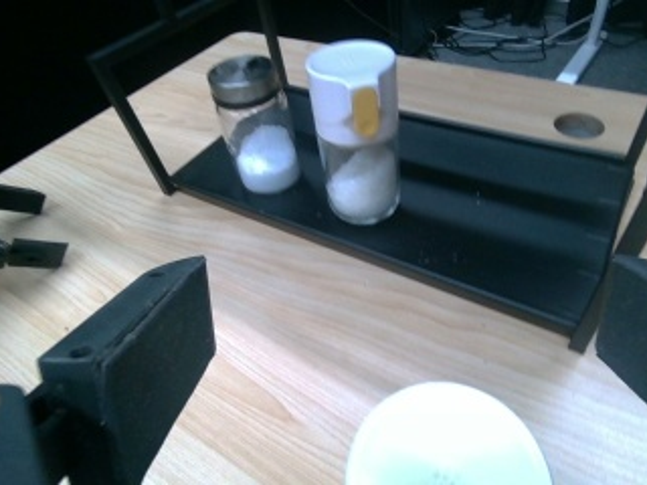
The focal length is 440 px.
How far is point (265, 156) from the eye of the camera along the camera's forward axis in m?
0.380

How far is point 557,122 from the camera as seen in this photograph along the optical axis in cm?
44.6

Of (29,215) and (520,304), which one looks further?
(29,215)

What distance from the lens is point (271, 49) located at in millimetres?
509

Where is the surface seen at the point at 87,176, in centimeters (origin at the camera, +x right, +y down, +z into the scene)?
(-25.4, -7.1, 49.8)

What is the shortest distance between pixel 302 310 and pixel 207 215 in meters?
0.152

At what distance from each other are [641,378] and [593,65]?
6.772ft

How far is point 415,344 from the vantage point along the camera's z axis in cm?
29.6

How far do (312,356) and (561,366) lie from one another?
163 mm

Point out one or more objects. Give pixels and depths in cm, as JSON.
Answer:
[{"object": "black rack", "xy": [500, 251], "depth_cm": 32.1}, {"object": "white-lidded jar", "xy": [360, 134], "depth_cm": 28.1}, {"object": "table", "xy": [286, 304], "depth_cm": 33.7}]

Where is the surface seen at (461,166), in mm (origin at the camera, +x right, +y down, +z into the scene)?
(129, -70, 398)

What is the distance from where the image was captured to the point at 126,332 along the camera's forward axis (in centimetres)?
6.7

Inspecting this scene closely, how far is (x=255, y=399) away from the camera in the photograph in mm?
289

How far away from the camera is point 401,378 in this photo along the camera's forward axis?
0.924ft

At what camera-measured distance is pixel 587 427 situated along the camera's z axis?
0.241 metres

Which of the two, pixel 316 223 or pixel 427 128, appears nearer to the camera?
pixel 316 223

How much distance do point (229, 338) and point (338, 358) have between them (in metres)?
0.083
